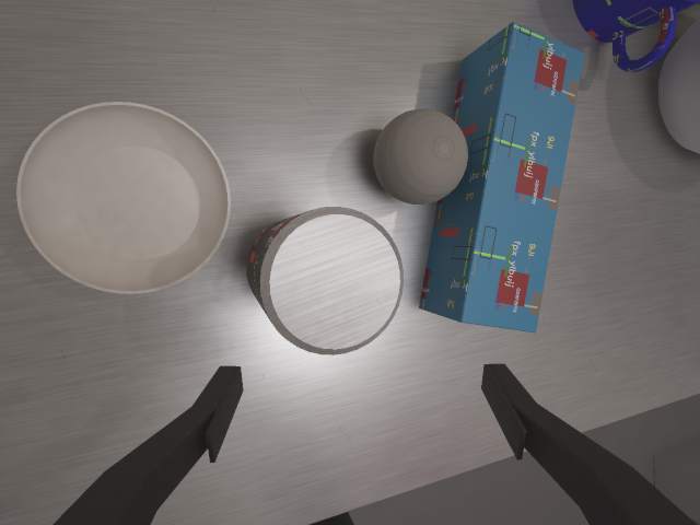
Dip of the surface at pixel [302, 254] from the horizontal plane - 0 degrees
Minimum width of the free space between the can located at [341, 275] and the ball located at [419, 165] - 2 in
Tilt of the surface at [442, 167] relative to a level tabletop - 22 degrees
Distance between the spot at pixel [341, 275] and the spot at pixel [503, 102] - 7 in
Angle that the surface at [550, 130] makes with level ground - 0 degrees
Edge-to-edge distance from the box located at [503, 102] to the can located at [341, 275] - 3 in
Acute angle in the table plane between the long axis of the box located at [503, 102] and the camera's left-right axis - 79 degrees
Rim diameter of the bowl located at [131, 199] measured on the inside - 4 in
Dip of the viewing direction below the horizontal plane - 72 degrees
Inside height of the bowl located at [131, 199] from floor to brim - 1 in
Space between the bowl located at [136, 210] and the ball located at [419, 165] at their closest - 4 in
